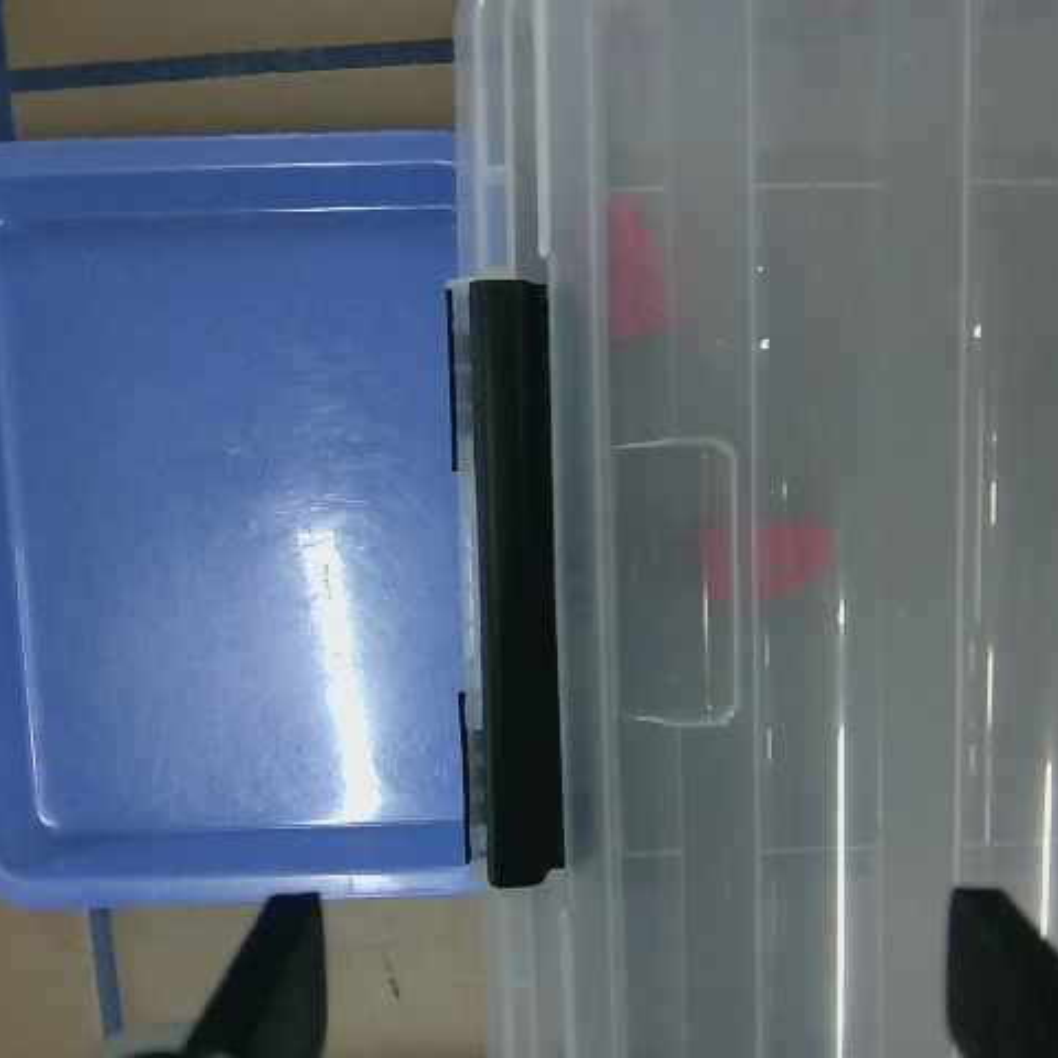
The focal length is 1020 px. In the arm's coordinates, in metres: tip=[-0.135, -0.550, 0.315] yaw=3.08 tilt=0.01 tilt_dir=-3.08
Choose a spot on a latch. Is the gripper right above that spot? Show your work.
Latch: pixel (508, 576)
Where the gripper would land: (583, 588)
Error right in the image ≈ -0.027 m
Error up in the image ≈ 0.030 m
Image right, in the arm's axes = (cos(yaw), sin(yaw)) = (cos(3.08), sin(3.08)) = (-0.998, 0.062)
Image up, in the arm's axes = (-sin(yaw), cos(yaw)) = (-0.062, -0.998)
Move = error right · image right + error up · image up = -0.027 · (-0.998, 0.062) + 0.030 · (-0.062, -0.998) = (0.025, -0.032) m
Goal = tip + move = (-0.135, -0.550) + (0.025, -0.032) = (-0.110, -0.582) m
Length of the move = √(0.025² + (-0.032)²) = 0.041 m
Lined up (within 0.02 m)? 0.041 ≥ 0.02, so no
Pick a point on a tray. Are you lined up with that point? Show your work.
Tray: pixel (208, 532)
Where the gripper would land: (583, 588)
Error right in the image ≈ -0.171 m
Error up in the image ≈ 0.028 m
Image right, in the arm's axes = (cos(yaw), sin(yaw)) = (cos(3.08), sin(3.08)) = (-0.998, 0.062)
Image up, in the arm's axes = (-sin(yaw), cos(yaw)) = (-0.062, -0.998)
Move = error right · image right + error up · image up = -0.171 · (-0.998, 0.062) + 0.028 · (-0.062, -0.998) = (0.169, -0.039) m
Goal = tip + move = (-0.135, -0.550) + (0.169, -0.039) = (0.034, -0.589) m
Length of the move = √(0.169² + (-0.039)²) = 0.173 m
Lined up (within 0.02 m)? 0.173 ≥ 0.02, so no
